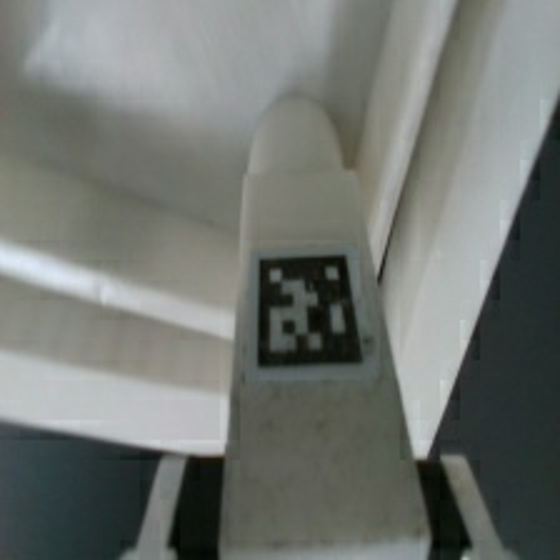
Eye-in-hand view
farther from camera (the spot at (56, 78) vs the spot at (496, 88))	the spot at (56, 78)
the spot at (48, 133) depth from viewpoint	5 inches
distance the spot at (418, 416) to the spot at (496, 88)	3 inches
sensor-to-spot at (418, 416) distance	6 inches
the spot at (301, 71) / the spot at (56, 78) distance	3 inches
